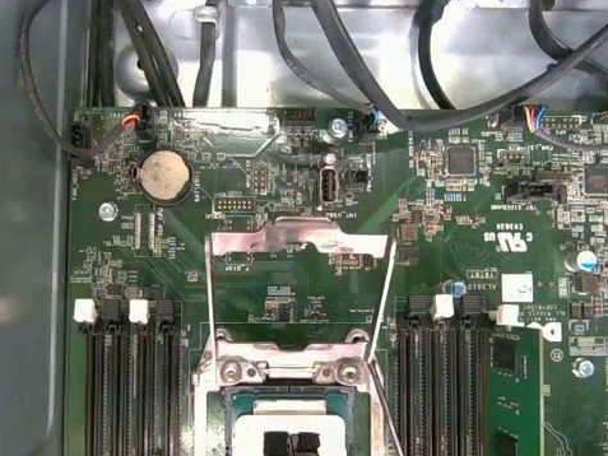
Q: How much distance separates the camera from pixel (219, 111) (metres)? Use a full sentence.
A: Measured from the camera, pixel (219, 111) is 0.212 m away.
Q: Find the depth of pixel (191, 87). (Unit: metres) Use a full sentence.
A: In camera coordinates, pixel (191, 87) has a depth of 0.229 m.
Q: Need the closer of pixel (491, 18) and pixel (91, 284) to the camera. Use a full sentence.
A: Of pixel (491, 18) and pixel (91, 284), the shallower in depth is pixel (91, 284).
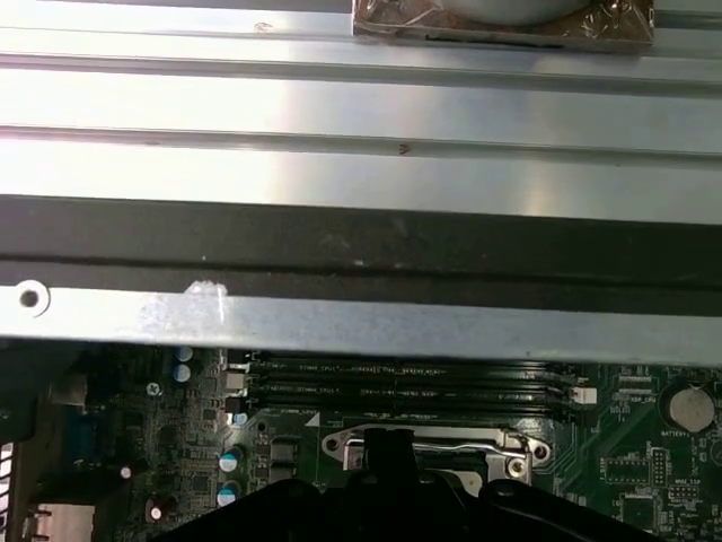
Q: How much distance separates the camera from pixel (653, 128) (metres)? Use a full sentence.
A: Measured from the camera, pixel (653, 128) is 0.240 m away.
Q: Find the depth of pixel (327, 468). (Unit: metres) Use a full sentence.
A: In camera coordinates, pixel (327, 468) has a depth of 0.200 m.
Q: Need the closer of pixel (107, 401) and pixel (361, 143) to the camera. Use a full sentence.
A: Of pixel (107, 401) and pixel (361, 143), the shallower in depth is pixel (107, 401).
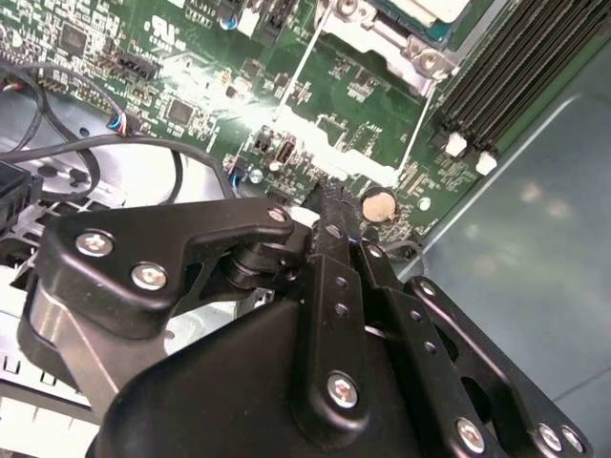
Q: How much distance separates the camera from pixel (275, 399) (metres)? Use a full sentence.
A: Measured from the camera, pixel (275, 399) is 0.062 m away.
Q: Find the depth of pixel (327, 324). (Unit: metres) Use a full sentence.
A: In camera coordinates, pixel (327, 324) has a depth of 0.075 m.
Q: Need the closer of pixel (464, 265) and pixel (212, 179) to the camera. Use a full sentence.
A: Of pixel (464, 265) and pixel (212, 179), the shallower in depth is pixel (464, 265).
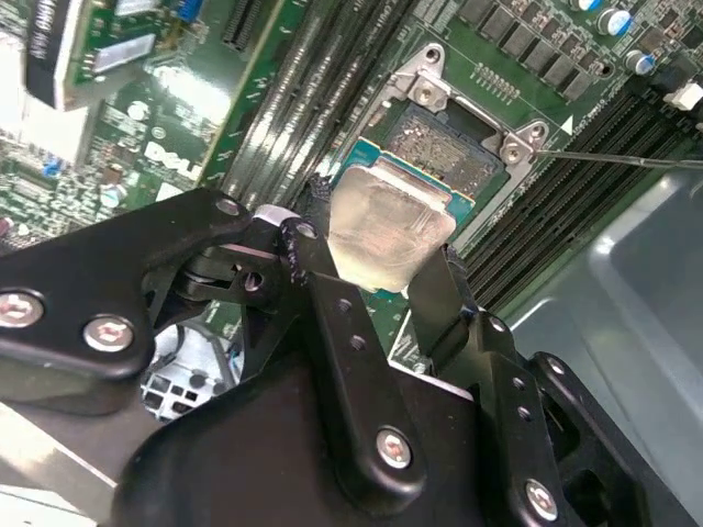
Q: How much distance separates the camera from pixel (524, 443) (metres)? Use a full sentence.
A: Measured from the camera, pixel (524, 443) is 0.078 m away.
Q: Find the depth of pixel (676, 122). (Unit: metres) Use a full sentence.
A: In camera coordinates, pixel (676, 122) has a depth of 0.173 m.
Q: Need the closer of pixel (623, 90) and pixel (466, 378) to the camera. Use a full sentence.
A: Of pixel (623, 90) and pixel (466, 378), the shallower in depth is pixel (466, 378).
